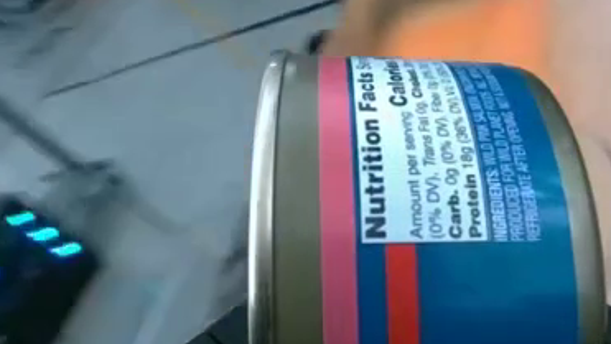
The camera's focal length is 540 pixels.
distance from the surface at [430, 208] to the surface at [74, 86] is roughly 4.59 m
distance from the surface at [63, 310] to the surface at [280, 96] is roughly 2.41 m
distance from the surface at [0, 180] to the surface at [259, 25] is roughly 1.63 m
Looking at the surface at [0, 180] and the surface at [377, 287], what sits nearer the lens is the surface at [377, 287].
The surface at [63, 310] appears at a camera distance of 2.21 m.
